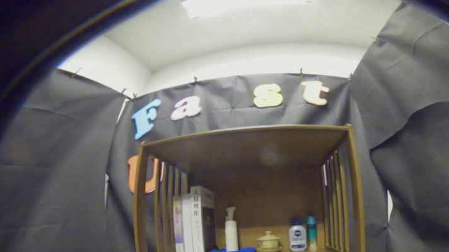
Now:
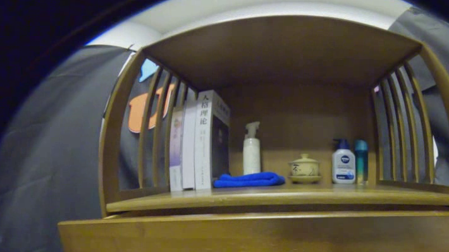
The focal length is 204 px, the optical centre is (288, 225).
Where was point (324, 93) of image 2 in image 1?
[283, 176]
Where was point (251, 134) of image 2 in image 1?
[230, 217]
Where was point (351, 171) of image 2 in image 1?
[302, 241]
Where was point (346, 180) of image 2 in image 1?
[299, 248]
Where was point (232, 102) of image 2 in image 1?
[214, 185]
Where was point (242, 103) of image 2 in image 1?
[222, 185]
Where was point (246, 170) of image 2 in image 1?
[228, 245]
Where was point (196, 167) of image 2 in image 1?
[194, 246]
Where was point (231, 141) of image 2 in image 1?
[216, 219]
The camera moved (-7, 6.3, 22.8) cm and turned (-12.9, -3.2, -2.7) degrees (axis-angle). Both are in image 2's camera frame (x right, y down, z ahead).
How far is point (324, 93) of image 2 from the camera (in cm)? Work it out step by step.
Same point in image 1: (283, 176)
Lens distortion: too large to triangulate
Depth by eye ≈ 46.3 cm
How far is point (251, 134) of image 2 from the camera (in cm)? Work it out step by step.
Same point in image 1: (230, 217)
Lens distortion: too large to triangulate
Depth by eye ≈ 47.8 cm
